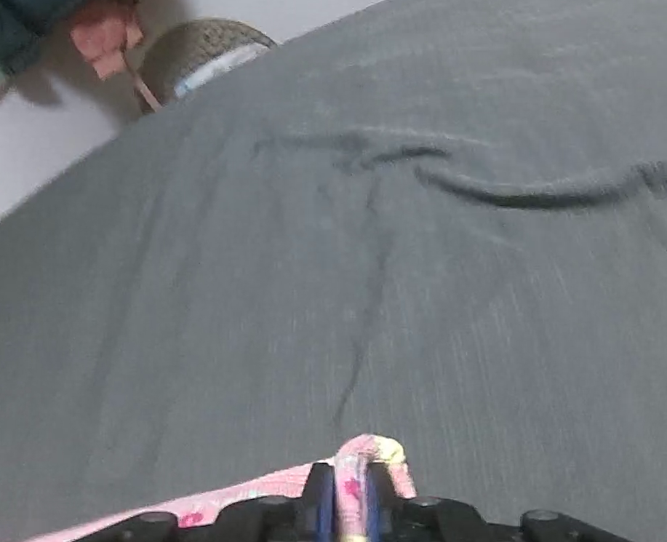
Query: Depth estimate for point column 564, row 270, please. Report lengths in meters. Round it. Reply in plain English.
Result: From the lens, point column 564, row 270 is about 0.19 m away.
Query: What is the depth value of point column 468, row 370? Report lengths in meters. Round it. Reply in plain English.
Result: Point column 468, row 370 lies at roughly 0.18 m from the camera.
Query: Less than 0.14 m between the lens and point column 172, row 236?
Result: no
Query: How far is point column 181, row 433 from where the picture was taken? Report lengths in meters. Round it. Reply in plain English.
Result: The depth of point column 181, row 433 is 0.21 m.
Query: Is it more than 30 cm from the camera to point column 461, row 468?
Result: no
